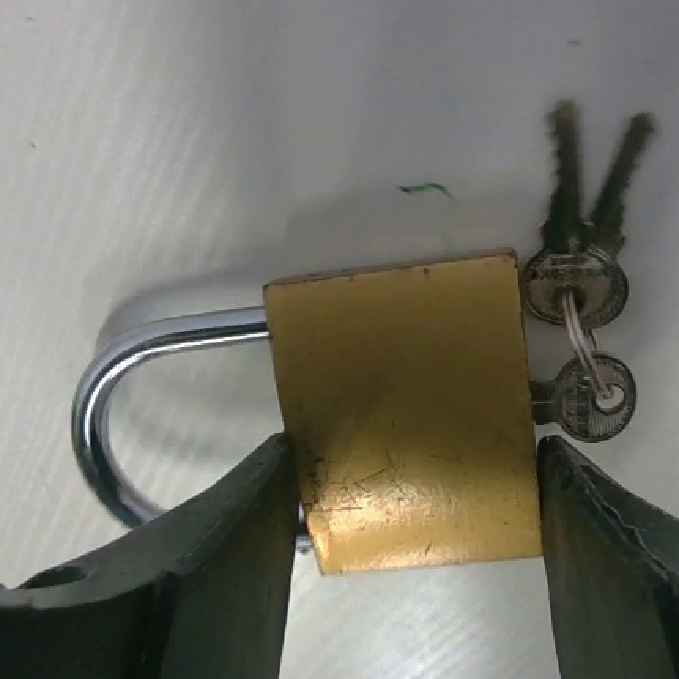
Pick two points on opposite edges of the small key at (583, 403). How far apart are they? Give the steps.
Real size ≈ 1.7 cm
Endpoints: (583, 369), (583, 440)
Size in pixels = 440 - 369 = 71 px
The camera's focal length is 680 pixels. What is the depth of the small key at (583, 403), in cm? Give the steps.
Depth = focal length * real size / size in pixels = 680 * 1.7 / 71 = 16.3 cm
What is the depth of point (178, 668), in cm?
7.2
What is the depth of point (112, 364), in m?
0.152
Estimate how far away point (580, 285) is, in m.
0.141
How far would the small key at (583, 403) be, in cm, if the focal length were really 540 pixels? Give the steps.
Depth = focal length * real size / size in pixels = 540 * 1.7 / 71 = 12.9 cm
